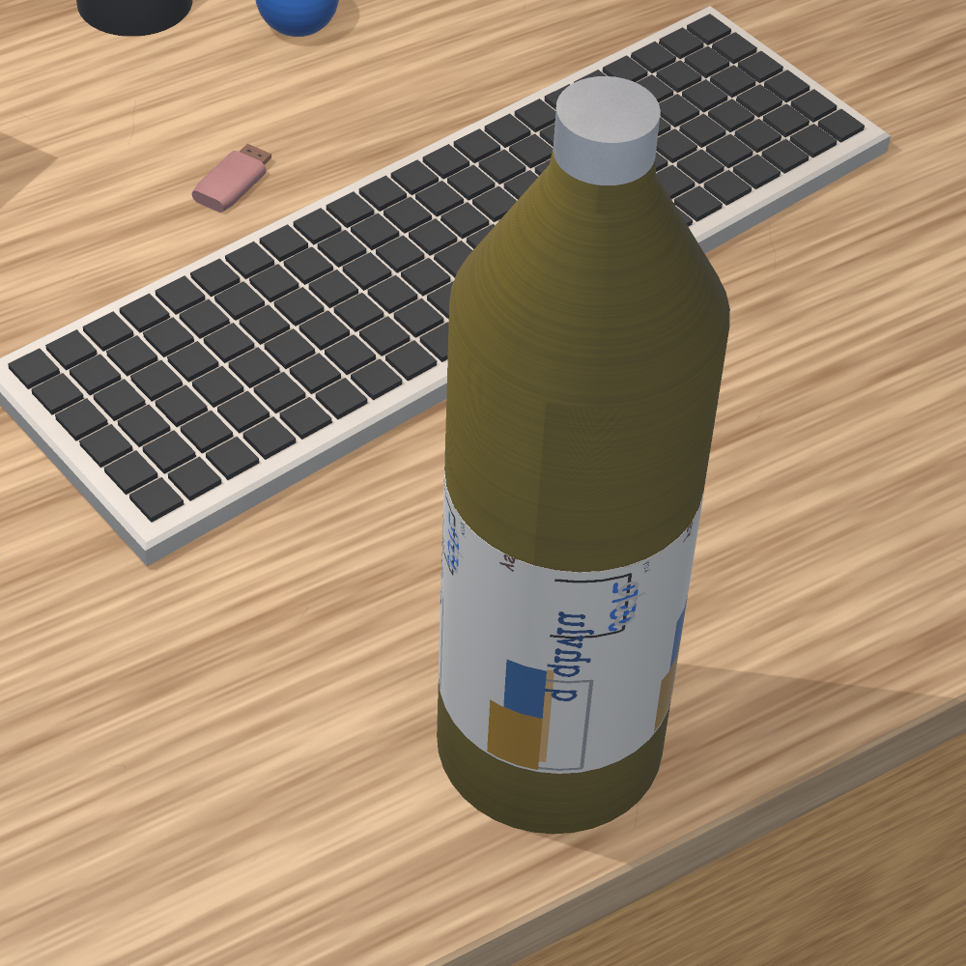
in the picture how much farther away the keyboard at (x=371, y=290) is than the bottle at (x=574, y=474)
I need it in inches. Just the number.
12.6
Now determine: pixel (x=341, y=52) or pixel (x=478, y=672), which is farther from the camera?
pixel (x=341, y=52)
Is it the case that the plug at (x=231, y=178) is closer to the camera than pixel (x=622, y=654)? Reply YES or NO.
NO
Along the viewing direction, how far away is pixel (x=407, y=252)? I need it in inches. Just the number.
41.2
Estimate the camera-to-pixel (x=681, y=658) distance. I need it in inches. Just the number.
36.2
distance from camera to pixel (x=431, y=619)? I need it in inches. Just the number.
36.5
